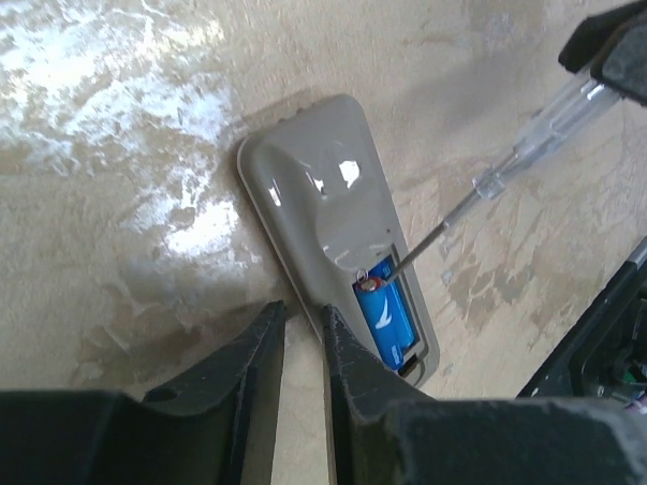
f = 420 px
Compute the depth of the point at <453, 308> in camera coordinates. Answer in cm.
22.2 centimeters
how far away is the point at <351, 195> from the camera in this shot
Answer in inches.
5.6 inches
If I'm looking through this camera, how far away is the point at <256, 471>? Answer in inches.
3.2 inches
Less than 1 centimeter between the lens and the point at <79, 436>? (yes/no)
no
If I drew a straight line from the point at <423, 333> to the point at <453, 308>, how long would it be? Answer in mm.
51 millimeters
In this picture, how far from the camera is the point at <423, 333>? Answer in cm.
17.8 centimeters
